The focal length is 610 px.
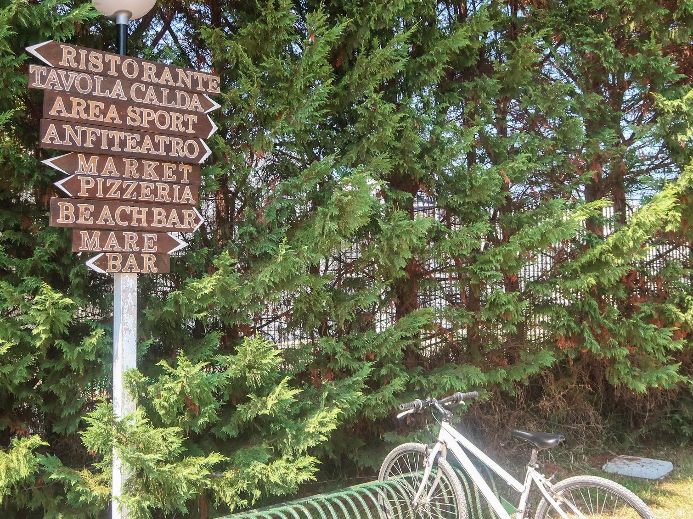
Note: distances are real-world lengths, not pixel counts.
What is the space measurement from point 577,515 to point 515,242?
204 cm

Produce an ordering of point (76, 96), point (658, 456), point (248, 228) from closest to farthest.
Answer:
point (76, 96) → point (248, 228) → point (658, 456)

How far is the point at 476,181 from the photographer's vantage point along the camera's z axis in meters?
4.83

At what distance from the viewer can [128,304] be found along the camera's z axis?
12.2 feet

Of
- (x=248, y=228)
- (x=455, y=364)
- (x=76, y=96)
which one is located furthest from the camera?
(x=455, y=364)

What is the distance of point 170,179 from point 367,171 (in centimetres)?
129

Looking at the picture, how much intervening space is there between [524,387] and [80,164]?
4698 millimetres

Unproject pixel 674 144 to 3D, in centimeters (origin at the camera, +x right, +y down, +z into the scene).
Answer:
(302, -106, 568)

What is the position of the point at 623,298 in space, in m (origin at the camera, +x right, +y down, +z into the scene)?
(2.53, 0.36, 5.60)

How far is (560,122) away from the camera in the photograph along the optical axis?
5575 mm

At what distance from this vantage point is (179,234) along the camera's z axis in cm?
404

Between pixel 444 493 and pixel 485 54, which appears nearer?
pixel 444 493

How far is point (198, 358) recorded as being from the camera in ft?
13.2

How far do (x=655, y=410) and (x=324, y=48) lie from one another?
17.8 ft

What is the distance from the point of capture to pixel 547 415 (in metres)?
6.37

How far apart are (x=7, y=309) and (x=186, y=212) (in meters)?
1.24

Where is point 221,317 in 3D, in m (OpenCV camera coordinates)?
(-0.87, 0.40, 4.25)

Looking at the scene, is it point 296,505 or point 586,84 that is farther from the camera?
point 586,84

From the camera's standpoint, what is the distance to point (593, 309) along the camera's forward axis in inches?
211

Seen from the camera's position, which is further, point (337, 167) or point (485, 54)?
point (485, 54)

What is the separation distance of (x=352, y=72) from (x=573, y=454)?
4.57m

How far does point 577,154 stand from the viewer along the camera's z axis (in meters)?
5.73

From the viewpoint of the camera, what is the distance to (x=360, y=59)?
4436 mm
